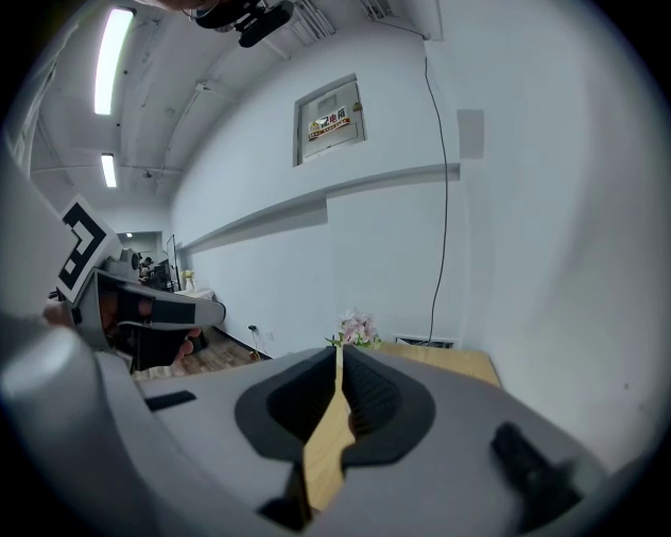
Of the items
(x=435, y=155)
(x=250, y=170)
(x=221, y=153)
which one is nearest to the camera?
(x=435, y=155)

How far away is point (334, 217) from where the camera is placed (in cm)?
83.4

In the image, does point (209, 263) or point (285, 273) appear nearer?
point (285, 273)

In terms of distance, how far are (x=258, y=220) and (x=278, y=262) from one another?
441mm

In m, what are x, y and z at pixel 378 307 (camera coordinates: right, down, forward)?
(0.217, 0.197, 0.786)

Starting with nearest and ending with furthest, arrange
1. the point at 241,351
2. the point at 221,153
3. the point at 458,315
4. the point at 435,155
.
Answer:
the point at 435,155 → the point at 458,315 → the point at 221,153 → the point at 241,351

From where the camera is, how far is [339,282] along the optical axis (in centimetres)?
87.5

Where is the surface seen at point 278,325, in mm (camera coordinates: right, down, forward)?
(-509, 508, 1357)

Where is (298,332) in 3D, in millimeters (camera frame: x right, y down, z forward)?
(-298, 522, 1242)

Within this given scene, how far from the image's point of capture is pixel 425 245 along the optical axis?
2.115 feet

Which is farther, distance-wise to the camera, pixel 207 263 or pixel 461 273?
pixel 207 263

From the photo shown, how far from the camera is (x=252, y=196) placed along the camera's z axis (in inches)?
42.86

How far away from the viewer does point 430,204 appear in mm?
607

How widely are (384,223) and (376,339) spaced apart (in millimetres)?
505

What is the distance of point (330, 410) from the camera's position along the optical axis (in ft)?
1.132

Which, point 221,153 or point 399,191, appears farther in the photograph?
point 221,153

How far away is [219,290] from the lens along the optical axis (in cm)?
191.3

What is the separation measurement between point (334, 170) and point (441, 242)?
24.18 inches

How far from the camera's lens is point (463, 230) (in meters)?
0.554

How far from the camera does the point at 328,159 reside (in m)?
0.751

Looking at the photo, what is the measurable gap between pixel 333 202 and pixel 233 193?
1040mm

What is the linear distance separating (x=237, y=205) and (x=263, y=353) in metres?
1.532

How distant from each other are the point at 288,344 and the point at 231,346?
3.847ft
